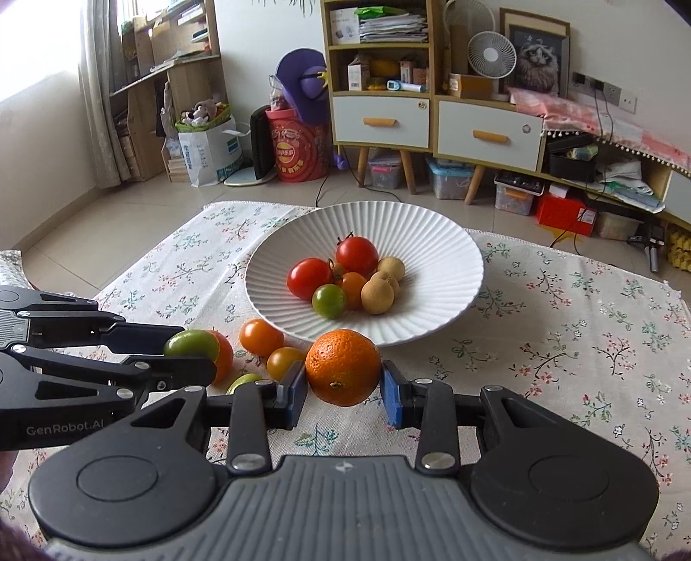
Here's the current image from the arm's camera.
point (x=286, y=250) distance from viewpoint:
323 mm
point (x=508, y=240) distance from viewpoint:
354 mm
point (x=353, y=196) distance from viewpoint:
1225 mm
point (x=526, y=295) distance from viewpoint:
292 mm
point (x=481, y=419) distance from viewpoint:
84 mm
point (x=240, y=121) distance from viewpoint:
1509 mm
